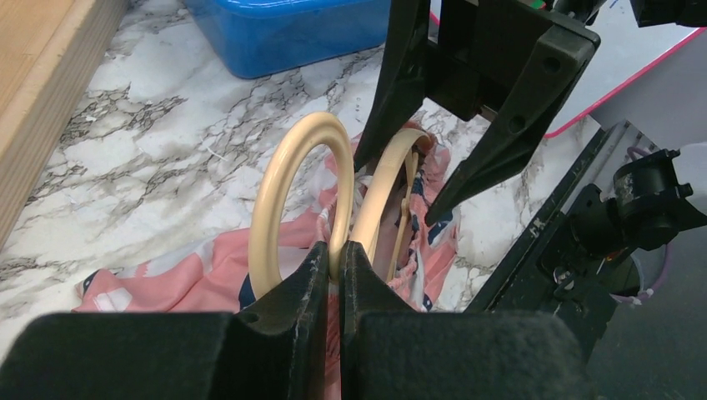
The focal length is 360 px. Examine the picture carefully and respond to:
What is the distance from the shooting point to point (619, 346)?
43.4 centimetres

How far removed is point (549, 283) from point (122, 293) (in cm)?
45.4

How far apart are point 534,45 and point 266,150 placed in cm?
29.2

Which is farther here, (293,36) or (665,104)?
(665,104)

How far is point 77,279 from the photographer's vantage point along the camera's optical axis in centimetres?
29.1

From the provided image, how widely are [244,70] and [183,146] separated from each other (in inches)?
4.53

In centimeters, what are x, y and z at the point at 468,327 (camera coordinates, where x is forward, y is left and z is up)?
(3.3, -1.0, -1.1)

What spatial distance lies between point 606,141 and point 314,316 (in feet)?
2.35

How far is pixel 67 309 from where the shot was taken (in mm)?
281

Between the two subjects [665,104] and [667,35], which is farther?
[665,104]

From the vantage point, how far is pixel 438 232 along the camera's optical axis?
307 millimetres

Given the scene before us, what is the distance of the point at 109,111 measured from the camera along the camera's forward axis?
360 millimetres

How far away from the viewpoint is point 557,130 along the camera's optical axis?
0.49 m

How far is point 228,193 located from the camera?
0.36 meters

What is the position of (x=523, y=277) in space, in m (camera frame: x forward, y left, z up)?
(0.437, -0.204, -0.090)

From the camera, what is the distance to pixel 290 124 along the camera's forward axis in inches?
16.66

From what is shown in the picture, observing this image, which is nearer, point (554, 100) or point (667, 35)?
point (554, 100)
